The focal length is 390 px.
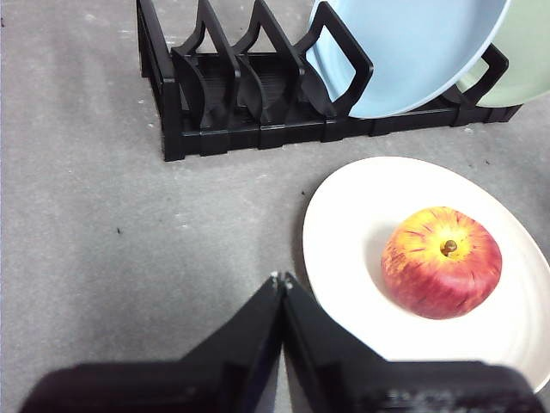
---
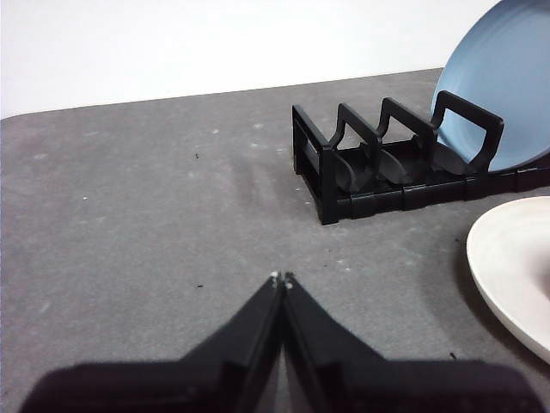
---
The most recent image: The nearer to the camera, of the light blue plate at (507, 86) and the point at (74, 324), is the point at (74, 324).
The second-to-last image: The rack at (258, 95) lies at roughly 35.0 centimetres from the camera.
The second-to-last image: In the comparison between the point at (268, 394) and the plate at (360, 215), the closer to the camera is the point at (268, 394).
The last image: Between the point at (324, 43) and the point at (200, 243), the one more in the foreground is the point at (200, 243).
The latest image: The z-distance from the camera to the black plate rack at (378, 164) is 35.4 centimetres.
